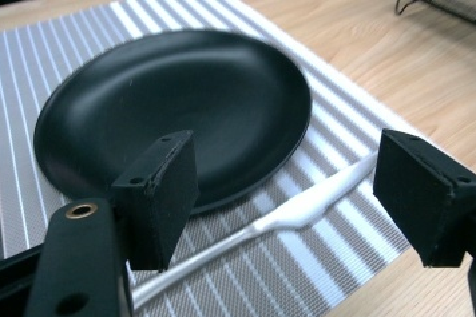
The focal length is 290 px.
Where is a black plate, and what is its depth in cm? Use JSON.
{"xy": [173, 106], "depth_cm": 25.9}
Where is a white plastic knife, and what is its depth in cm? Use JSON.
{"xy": [288, 214], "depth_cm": 19.4}
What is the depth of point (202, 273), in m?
0.176
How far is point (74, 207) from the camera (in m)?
0.070
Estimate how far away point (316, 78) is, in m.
0.288
